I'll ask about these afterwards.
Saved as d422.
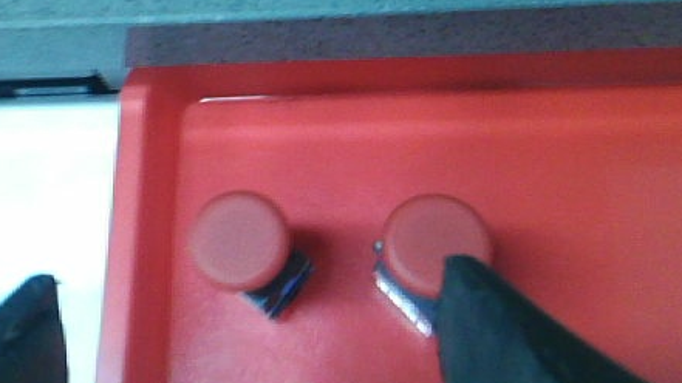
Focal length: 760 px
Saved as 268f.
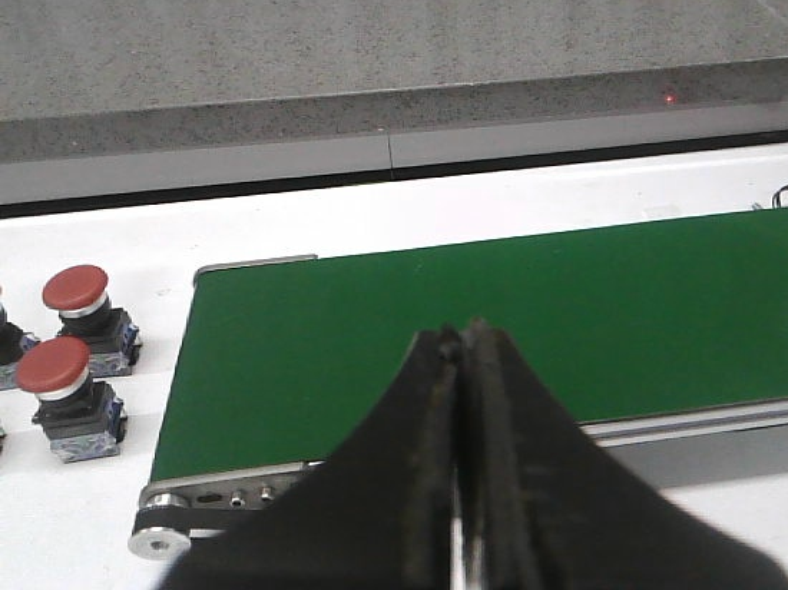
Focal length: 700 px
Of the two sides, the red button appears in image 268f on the left.
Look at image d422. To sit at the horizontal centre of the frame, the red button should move right.
